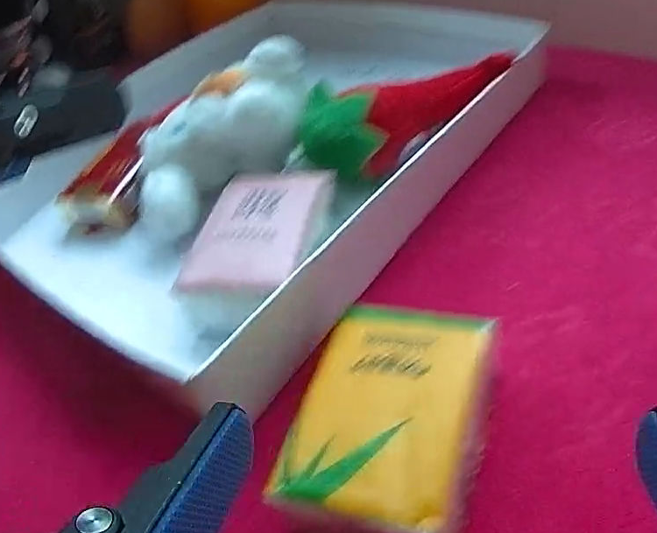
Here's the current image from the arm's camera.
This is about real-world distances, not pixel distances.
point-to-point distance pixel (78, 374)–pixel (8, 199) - 16 centimetres
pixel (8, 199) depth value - 31 centimetres
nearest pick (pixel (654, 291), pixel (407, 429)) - Pixel (407, 429)
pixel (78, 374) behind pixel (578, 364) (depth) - 5 centimetres
